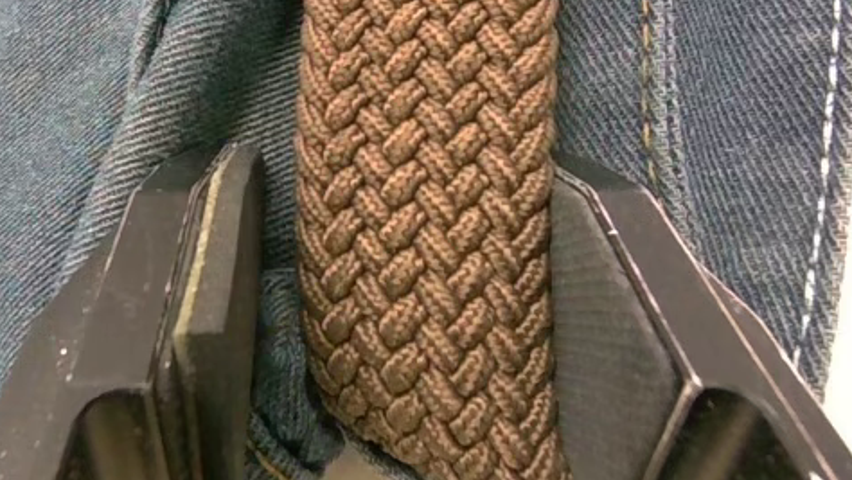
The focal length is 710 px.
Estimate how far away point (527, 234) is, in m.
0.078
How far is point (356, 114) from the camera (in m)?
0.082
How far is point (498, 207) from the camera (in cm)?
7.8
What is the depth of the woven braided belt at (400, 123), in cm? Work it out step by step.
Physical span ~ 2.9 cm
Edges: (299, 126), (553, 119)
Apparent span = sqrt((553 - 299)**2 + (126 - 119)**2) = 254 px
Depth = focal length * physical span / apparent span = 710 * 2.9 / 254 = 8.1 cm
